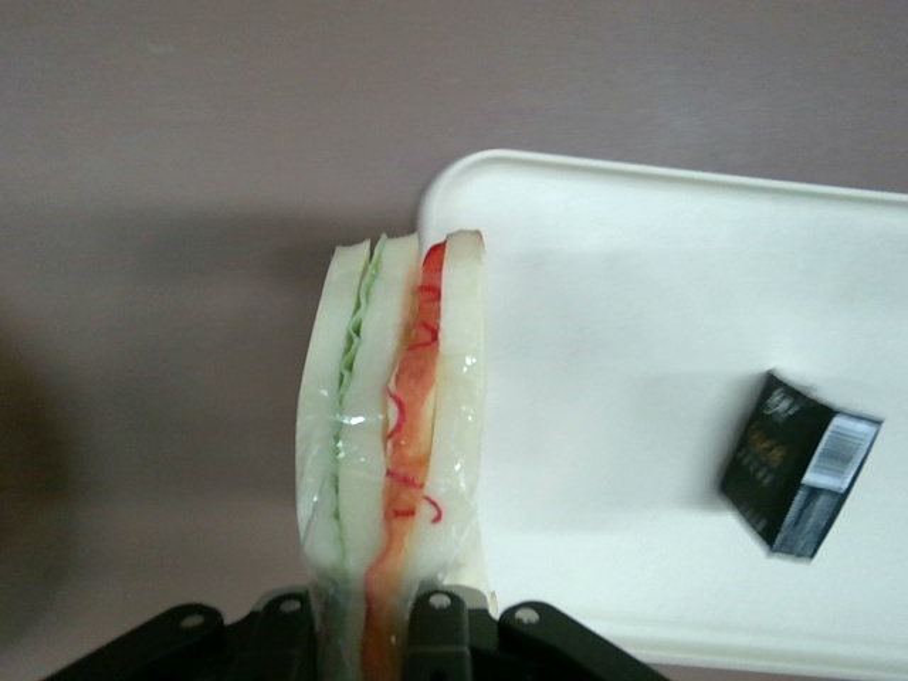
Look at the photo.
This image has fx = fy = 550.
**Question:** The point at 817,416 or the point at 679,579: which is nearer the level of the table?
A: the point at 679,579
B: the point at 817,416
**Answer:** A

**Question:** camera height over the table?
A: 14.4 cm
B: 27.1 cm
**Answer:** B

